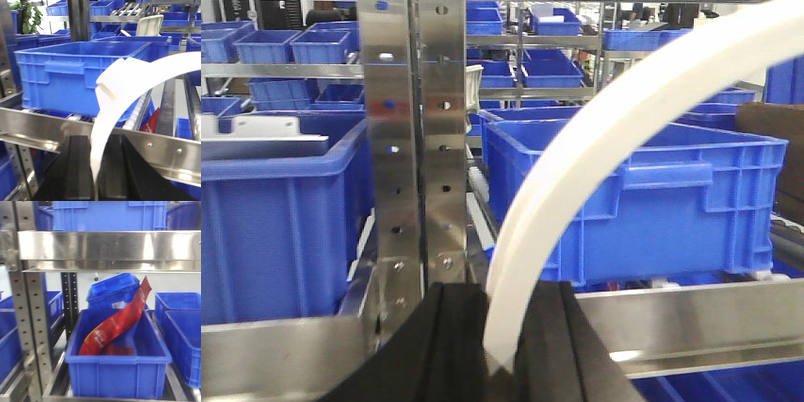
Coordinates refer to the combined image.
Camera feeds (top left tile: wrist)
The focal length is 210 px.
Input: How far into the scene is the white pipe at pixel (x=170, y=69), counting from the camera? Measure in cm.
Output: 9.7 centimetres.
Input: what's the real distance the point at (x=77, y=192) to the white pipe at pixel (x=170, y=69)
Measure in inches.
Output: 2.6 inches.
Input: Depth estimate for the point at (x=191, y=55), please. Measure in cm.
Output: 9.9 centimetres.
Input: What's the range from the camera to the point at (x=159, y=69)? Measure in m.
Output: 0.098 metres.
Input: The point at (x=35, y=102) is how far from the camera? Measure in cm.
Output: 58.3 centimetres.
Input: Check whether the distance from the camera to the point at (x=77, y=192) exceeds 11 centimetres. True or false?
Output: False.
